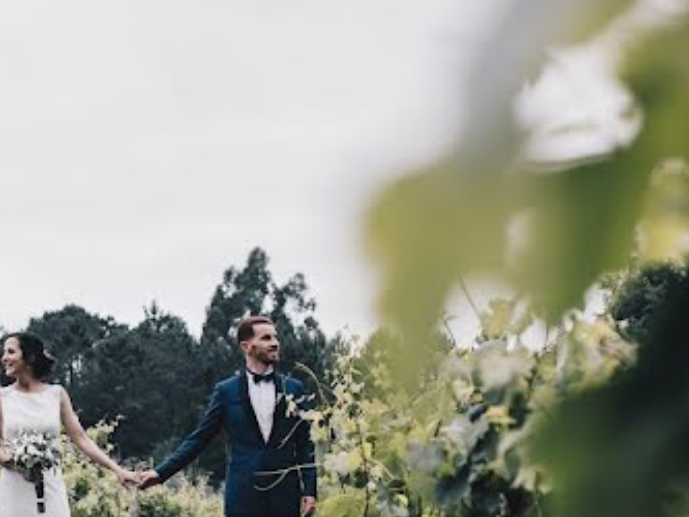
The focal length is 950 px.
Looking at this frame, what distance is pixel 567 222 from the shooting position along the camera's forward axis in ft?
2.06

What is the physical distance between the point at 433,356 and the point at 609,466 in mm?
174

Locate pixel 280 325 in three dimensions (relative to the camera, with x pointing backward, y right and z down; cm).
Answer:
(-4820, -338, 349)

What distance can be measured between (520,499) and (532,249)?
2.95 meters

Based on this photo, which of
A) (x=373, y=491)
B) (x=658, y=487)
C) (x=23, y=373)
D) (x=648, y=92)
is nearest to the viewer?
(x=658, y=487)

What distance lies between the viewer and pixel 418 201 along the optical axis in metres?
0.62

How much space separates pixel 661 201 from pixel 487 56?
0.82 ft

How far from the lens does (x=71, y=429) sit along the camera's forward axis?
23.3ft

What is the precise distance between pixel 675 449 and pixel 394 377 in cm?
20

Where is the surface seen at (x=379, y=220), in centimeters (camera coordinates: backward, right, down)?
(-63, 2, -2)

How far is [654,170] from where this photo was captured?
2.13 feet

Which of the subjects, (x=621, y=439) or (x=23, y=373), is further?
(x=23, y=373)

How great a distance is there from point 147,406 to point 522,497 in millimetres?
49336

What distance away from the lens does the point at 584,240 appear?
63 centimetres

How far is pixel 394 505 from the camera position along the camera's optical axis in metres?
4.62

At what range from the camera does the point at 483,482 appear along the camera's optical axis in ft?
11.4

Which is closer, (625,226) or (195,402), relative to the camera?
(625,226)

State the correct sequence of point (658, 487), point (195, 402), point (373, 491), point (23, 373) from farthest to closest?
point (195, 402)
point (23, 373)
point (373, 491)
point (658, 487)

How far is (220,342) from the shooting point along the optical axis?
51893 millimetres

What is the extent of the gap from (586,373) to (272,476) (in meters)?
4.06

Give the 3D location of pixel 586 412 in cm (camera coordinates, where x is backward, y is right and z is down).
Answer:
(-59, 14, 9)

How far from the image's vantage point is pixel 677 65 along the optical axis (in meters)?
0.65

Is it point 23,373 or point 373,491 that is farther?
point 23,373
